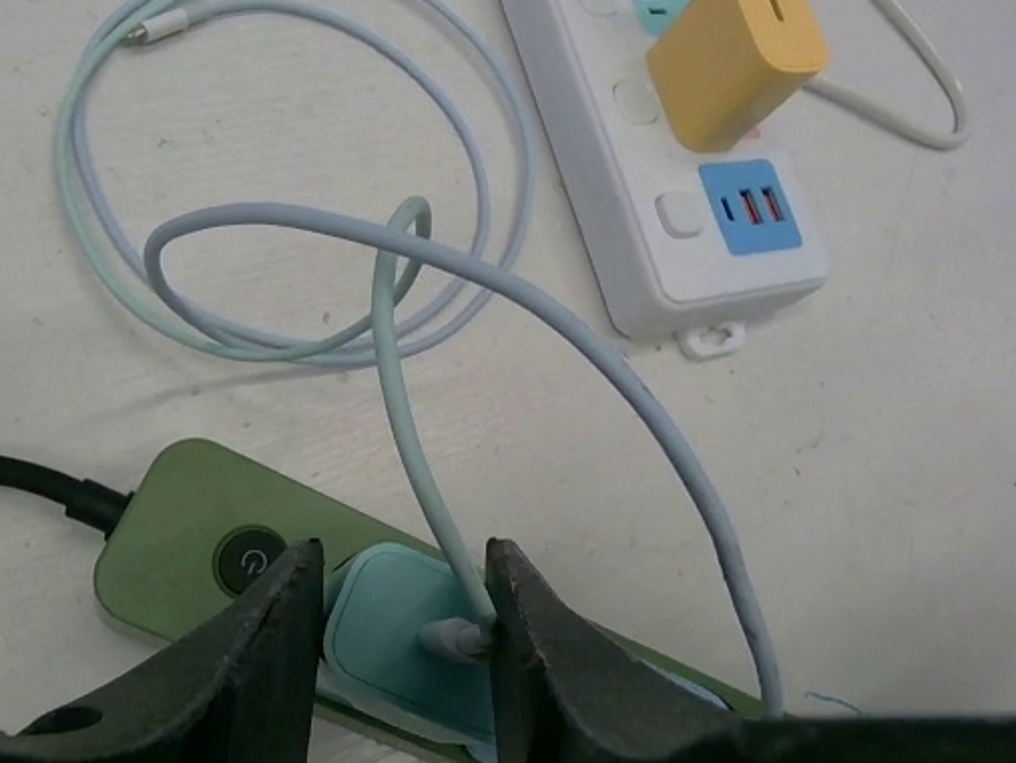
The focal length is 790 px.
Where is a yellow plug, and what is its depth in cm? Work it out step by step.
Position in the image: (745, 45)
Opposite edges: (692, 3), (780, 105)
Apparent span = √((780 − 692)² + (105 − 3)²) = 135 px
Actual span ≈ 4.1 cm
Distance from the camera = focal length × actual span / apparent span = 790 × 4.1 / 135 = 24.0 cm
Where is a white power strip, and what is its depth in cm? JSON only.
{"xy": [705, 241], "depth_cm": 24.9}
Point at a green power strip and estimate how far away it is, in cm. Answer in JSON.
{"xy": [209, 517], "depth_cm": 17.7}
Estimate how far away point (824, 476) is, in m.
0.280
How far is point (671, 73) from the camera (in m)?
0.251
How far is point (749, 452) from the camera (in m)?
0.271
